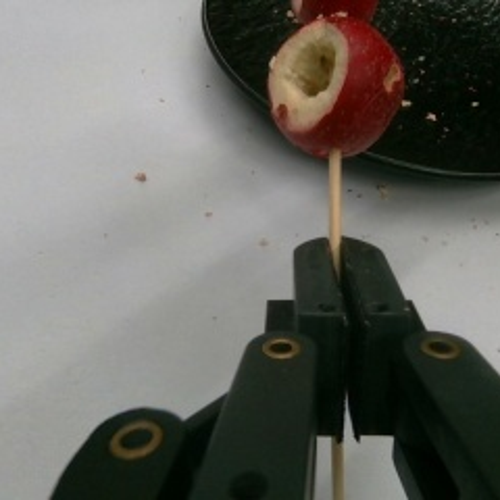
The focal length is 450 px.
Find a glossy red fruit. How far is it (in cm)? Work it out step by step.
Position in the image: (334, 67)
Edge pixels: (286, 136), (385, 37)
Size in the image = √((385 − 286)² + (136 − 37)²) = 140 px
Actual size ≈ 2.8 cm
Depth = focal length × actual size ÷ size in the image = 450 × 2.8 ÷ 140 = 9.0 cm
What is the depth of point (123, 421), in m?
0.060
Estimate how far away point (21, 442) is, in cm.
12.1
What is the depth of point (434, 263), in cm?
16.9
